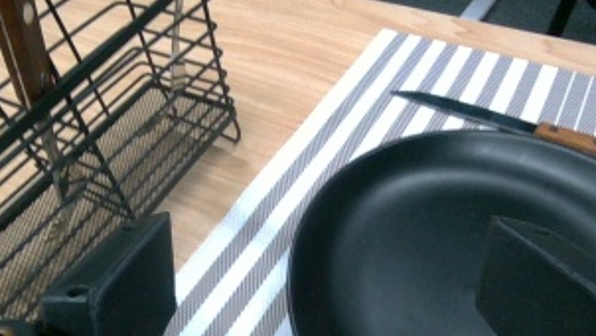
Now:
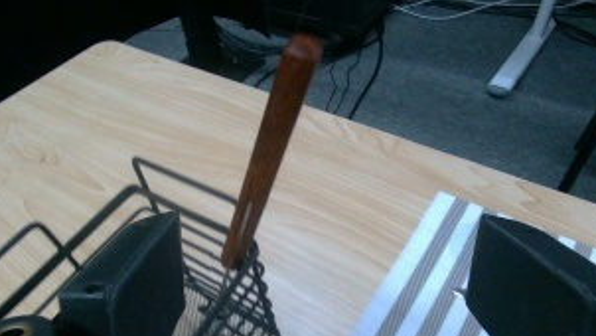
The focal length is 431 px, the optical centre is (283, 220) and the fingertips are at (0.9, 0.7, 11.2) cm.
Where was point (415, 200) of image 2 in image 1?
[361, 36]
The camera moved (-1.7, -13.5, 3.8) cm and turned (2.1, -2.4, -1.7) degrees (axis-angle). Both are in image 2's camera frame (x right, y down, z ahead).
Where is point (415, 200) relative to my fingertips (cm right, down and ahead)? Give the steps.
In image 1: (361, 36)
Lens distortion: small
With the camera's turn undone = (361, 36) rotated by (-2.1, 2.4, 1.7) degrees = (384, 56)
Shift in y = 56 - 200 = -144 px
Pixels from centre = 56 - 220 = -164 px
Depth = (focal length * move down - pixels from centre * move ahead) / shift = (431 * (-13.5) - (-164) * 3.8) / (-144) = (-5818.5 - (-623.2)) / (-144) = -5195.3 / (-144) = 36.1 cm
Right of the camera = (x - centre x) * depth / focal length = (415 - 283) * 36.1 / 431 = 11.1 cm
Down from the camera = (y - centre y) * depth / focal length = (200 - 220) * 36.1 / 431 = -1.7 cm
Offset = (right, down, depth) - fingertips = (11.1, -1.7, 36.1) - (0.9, 0.7, 11.2) = (10.2, -2.4, 24.9) cm
Would the fingertips close on that exact spot? no
